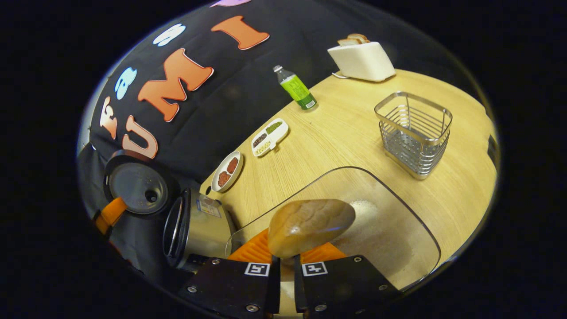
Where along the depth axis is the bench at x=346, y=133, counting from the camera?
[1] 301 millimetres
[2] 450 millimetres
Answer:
[1]
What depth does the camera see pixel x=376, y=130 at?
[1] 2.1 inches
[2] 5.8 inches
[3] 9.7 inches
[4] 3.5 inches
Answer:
[3]
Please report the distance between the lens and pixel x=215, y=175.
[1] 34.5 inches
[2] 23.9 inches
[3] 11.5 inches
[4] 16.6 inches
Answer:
[2]
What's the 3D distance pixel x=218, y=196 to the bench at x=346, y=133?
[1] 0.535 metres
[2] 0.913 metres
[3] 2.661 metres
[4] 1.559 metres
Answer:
[1]
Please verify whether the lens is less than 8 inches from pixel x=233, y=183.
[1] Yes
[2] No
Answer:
[2]
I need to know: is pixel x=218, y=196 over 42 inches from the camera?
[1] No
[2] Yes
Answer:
[1]
